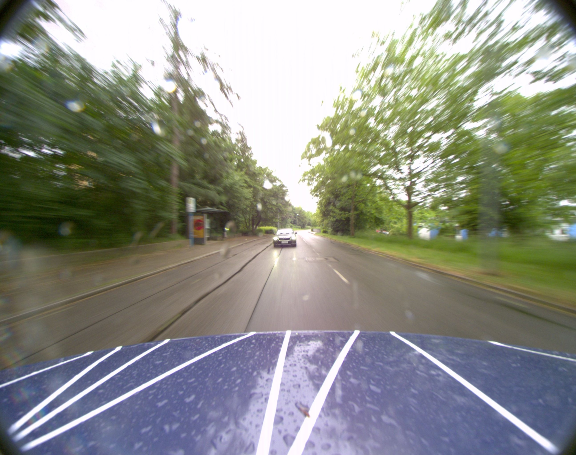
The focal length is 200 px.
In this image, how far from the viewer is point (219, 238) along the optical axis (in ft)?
67.6

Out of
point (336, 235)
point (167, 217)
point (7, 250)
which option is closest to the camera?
point (7, 250)

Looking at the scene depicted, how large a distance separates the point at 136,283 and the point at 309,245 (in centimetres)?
1322

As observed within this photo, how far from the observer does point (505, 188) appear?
13.9 meters

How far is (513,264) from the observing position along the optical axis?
23.5ft

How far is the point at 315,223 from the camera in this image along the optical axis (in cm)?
6286

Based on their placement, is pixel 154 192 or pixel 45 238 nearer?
pixel 45 238

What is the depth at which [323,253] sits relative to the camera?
489 inches

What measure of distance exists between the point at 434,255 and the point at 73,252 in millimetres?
15161

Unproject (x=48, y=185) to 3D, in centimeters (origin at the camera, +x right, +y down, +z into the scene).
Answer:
(-776, -144, 653)

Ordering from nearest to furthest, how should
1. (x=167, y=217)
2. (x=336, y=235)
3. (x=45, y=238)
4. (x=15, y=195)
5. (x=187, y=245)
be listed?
(x=15, y=195), (x=45, y=238), (x=167, y=217), (x=187, y=245), (x=336, y=235)

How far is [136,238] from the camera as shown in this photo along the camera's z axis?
32.5 ft

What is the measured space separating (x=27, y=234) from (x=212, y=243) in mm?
11925

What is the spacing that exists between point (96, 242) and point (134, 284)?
3.95 metres

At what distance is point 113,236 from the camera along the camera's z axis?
8.56 m

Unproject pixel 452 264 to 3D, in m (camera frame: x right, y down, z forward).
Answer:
(6.08, 1.31, 7.55)

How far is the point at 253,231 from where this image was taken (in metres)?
34.0

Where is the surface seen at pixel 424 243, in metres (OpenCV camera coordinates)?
(8.41, 0.85, 12.53)

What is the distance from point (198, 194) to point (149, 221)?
3226 mm

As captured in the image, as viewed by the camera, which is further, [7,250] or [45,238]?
[45,238]

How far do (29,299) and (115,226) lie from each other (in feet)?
16.6

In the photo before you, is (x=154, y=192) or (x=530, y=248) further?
(x=154, y=192)

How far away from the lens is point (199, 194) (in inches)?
510
